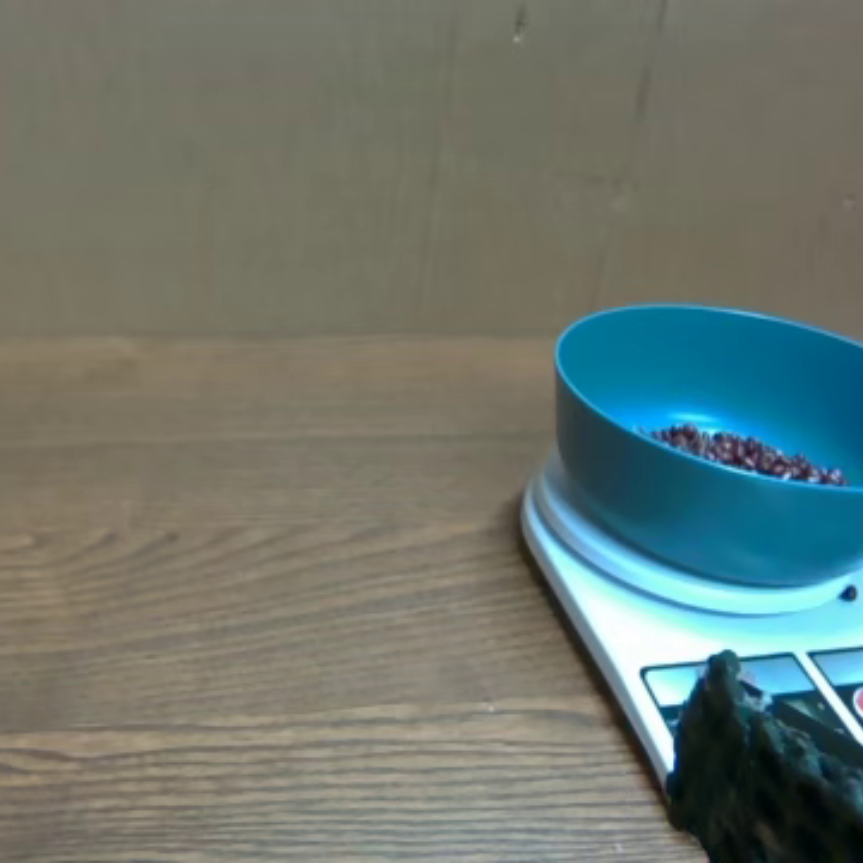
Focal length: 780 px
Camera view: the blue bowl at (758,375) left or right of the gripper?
The answer is right.
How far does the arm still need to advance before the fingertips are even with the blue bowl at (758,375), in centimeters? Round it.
About 30 cm along the axis.
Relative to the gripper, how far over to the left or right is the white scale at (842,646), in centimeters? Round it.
21 cm right or so.
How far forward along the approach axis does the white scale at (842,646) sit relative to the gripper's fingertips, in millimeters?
Approximately 171 mm.
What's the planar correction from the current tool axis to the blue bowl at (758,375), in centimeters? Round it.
It's 23 cm right and 8 cm down in the gripper's frame.
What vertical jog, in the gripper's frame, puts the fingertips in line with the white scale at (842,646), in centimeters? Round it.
The gripper should go 14 cm down.
